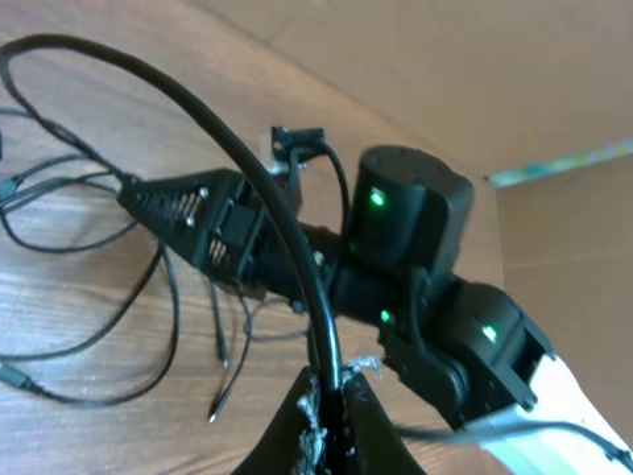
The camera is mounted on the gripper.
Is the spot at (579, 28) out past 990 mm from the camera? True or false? False
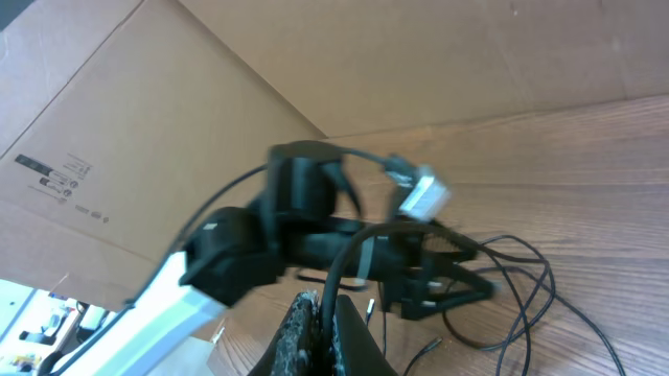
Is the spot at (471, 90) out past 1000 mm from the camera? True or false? False
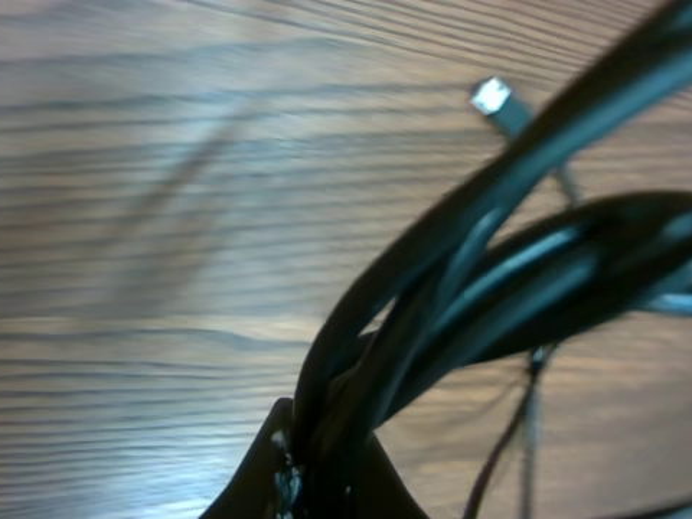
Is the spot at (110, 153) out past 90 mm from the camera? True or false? True
